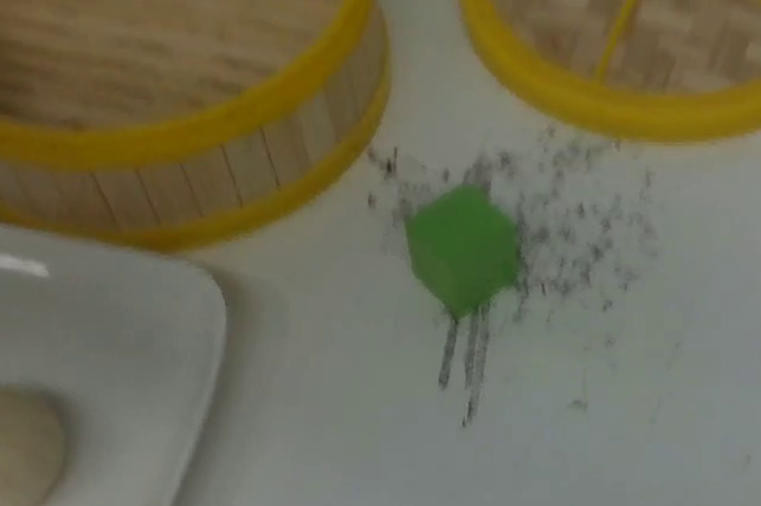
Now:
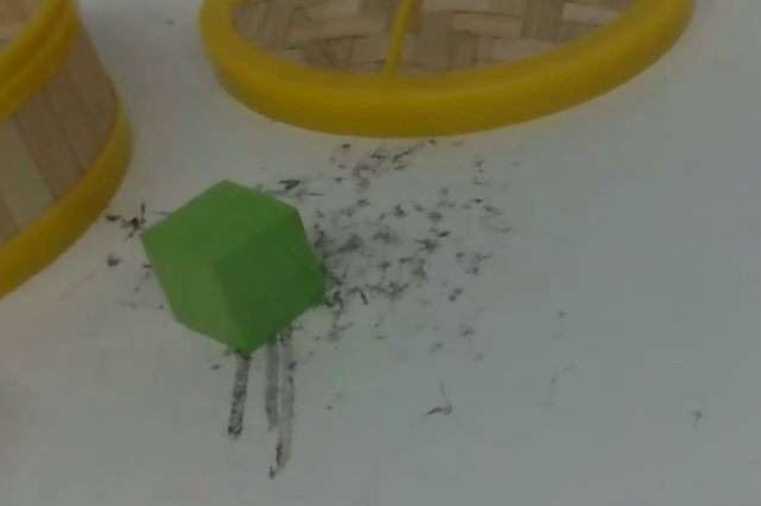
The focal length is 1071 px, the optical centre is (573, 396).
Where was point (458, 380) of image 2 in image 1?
[596, 381]
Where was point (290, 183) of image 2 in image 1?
[505, 158]
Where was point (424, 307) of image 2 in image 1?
[583, 310]
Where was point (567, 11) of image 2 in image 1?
[750, 49]
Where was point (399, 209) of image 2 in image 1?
[581, 209]
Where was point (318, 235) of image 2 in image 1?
[519, 219]
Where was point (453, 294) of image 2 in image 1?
[606, 305]
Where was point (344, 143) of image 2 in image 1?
[551, 127]
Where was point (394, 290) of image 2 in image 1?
[565, 288]
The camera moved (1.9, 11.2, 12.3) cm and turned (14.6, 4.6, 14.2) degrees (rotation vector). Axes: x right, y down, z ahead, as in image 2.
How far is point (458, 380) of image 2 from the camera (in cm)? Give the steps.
Same point in image 1: (596, 381)
Lens distortion: small
Without the rotation = (596, 381) rotated by (-14.6, -4.6, -14.2) degrees = (540, 662)
Parallax in y = 662 − 380 = 282 px
Pixels from centre = 662 − 396 = 266 px
Depth = (focal length × move down − pixels from centre × move ahead) / parallax = (1071 × 11.2 − 266 × 12.3) / 282 = (11995.2 − 3271.8) / 282 = 8723.4 / 282 = 30.9 cm
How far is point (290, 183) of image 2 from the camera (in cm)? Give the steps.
Same point in image 1: (505, 158)
Lens distortion: small
Without the rotation = (505, 158) rotated by (-14.6, -4.6, -14.2) degrees = (398, 465)
Parallax in y = 465 − 183 = 282 px
Pixels from centre = 465 − 396 = 69 px
Depth = (focal length × move down − pixels from centre × move ahead) / parallax = (1071 × 11.2 − 69 × 12.3) / 282 = (11995.2 − 848.7) / 282 = 11146.5 / 282 = 39.5 cm
